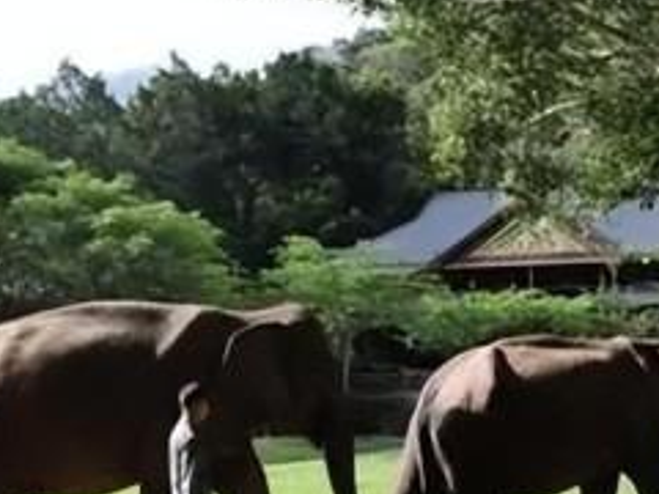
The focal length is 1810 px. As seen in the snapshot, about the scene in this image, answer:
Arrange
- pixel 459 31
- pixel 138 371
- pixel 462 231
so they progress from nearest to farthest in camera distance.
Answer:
pixel 138 371 → pixel 459 31 → pixel 462 231

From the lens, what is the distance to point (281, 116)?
5268 centimetres

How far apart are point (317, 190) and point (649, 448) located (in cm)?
3839

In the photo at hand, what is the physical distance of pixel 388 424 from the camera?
1498 inches

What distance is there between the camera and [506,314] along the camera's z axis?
37.6 metres

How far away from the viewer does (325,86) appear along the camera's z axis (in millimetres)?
53282

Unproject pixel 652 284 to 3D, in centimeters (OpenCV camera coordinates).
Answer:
(733, 84, 4093)

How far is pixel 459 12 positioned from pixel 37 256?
82.2 feet

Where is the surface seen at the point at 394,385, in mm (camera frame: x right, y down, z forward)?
(1446, 3105, 40487)

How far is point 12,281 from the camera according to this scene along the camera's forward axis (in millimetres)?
38287

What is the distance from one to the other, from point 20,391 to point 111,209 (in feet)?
87.1

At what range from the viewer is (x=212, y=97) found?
173ft

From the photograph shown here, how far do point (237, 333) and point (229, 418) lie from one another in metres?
0.56

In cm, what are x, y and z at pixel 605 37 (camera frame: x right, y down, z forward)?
(203, -155, 1332)

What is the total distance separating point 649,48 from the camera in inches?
502

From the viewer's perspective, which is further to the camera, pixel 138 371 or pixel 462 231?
pixel 462 231

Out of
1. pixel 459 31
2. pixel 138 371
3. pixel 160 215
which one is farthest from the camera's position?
pixel 160 215

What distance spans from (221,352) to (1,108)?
4783 centimetres

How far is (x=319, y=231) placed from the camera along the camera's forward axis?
49.6 metres

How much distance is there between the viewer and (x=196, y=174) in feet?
172

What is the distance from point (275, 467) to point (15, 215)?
37.0 feet

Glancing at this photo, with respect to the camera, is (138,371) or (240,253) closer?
(138,371)

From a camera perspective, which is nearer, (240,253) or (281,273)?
(281,273)
